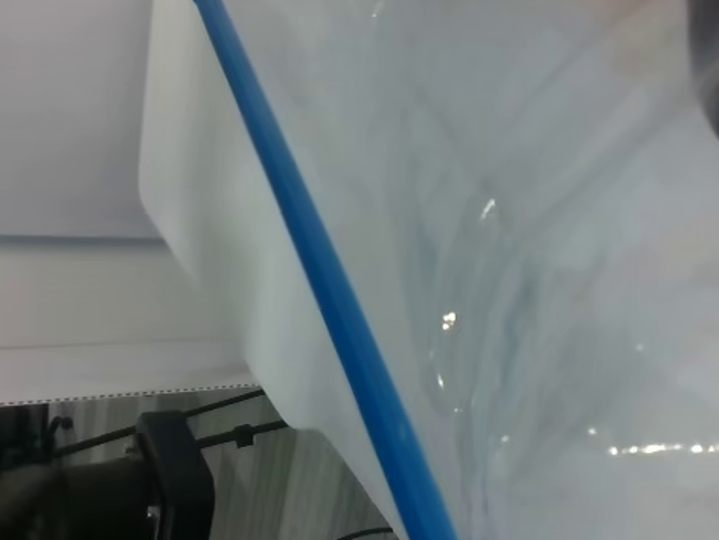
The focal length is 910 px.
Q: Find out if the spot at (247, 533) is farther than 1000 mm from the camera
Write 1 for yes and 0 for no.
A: 1
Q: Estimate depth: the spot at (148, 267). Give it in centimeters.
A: Maybe 160.7 cm.
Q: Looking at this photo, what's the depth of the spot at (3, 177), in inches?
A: About 36.8 in.
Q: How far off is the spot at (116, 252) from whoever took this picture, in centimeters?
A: That's 157.1 cm.
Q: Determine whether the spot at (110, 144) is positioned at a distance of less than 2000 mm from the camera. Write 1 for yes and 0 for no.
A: 1
